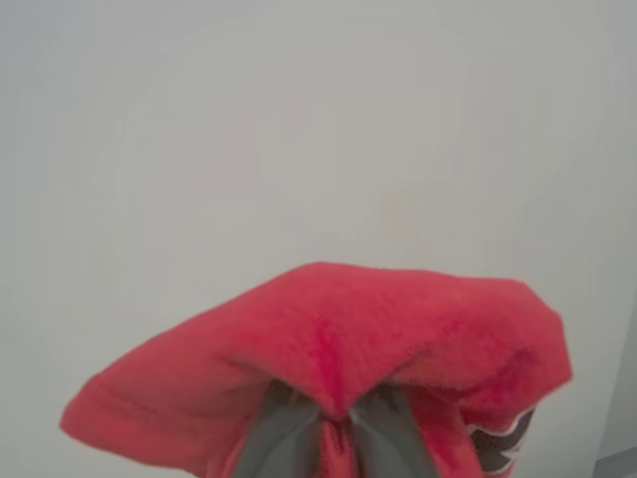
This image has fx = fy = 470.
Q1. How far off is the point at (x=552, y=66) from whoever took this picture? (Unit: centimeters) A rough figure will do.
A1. 46 cm.

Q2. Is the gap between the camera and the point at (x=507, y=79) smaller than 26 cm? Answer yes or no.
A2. No.

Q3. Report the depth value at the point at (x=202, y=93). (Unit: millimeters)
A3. 389 mm.

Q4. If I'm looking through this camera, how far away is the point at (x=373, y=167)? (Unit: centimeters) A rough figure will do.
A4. 45 cm.

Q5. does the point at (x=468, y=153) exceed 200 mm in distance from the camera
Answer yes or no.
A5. Yes.

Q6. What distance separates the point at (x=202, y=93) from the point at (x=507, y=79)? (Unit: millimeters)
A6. 292 mm.

